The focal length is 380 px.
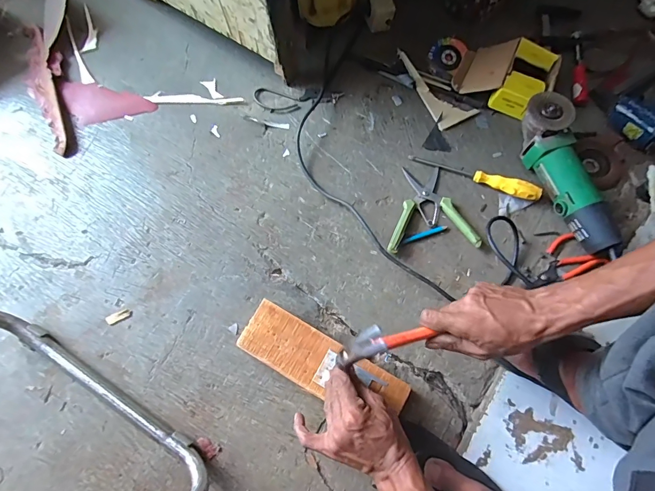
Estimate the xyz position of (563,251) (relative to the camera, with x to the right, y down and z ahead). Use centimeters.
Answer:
(38.3, 0.9, 61.6)

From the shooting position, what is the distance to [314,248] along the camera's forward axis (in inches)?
24.14

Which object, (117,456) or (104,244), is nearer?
(117,456)

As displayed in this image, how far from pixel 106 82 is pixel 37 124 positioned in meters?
0.143

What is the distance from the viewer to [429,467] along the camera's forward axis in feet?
1.590

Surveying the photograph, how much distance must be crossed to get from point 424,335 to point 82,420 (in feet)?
1.585

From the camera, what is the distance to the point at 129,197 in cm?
64.3

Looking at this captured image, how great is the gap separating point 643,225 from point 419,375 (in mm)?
444

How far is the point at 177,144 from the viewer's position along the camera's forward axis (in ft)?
2.213

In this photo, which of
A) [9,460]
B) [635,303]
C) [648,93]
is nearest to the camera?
[635,303]

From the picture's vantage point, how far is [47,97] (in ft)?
2.283

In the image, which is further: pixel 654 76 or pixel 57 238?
pixel 654 76

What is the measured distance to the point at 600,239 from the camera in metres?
0.565

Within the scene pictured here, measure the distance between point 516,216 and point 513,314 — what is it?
27.3cm

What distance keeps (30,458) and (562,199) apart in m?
0.854

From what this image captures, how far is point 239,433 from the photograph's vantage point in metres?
0.526

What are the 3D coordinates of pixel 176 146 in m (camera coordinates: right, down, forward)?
(-0.267, -0.176, 0.674)

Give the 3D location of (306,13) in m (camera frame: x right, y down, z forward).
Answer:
(-0.040, -0.450, 0.735)

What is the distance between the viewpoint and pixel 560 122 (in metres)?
0.601

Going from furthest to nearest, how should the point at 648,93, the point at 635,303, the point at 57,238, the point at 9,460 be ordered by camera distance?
1. the point at 648,93
2. the point at 57,238
3. the point at 9,460
4. the point at 635,303

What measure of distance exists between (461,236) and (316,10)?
50.9 cm

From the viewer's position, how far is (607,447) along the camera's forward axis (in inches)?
19.82

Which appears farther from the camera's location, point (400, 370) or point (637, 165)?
point (637, 165)
